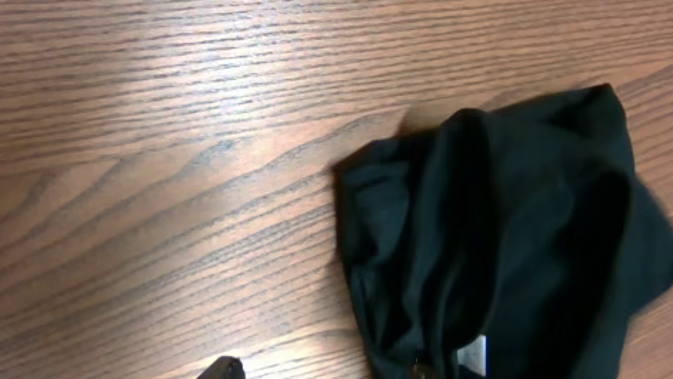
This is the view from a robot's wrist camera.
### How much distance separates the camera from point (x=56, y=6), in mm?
204

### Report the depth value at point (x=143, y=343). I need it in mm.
243

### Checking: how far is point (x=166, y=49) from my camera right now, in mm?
223

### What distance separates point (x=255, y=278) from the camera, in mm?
260

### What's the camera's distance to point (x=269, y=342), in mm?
271

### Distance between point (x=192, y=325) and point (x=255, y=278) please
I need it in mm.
43

